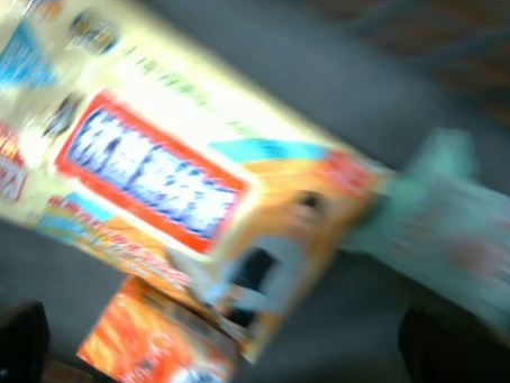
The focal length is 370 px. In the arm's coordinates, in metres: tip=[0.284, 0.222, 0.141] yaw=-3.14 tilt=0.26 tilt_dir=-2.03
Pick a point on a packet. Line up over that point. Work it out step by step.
Packet: at (92, 128)
Spot straight below the gripper: (194, 222)
Gap right in the image ≈ -0.046 m
Gap up in the image ≈ 0.046 m
Image right, in the arm's axes = (cos(yaw), sin(yaw)) = (cos(-3.14), sin(-3.14)) = (-1.000, -0.002)
Image up, in the arm's axes = (-sin(yaw), cos(yaw)) = (0.002, -1.000)
Move = gap right × image right + gap up × image up = -0.046 × (-1.000, -0.002) + 0.046 × (0.002, -1.000) = (0.046, -0.046) m
Target = tip + move = (0.284, 0.222) + (0.046, -0.046) = (0.330, 0.176) m
Distance to move = √(0.046² + (-0.046)²) = 0.065 m
Lined up before moving (within 0.02 m)? 0.065 ≥ 0.02, so no
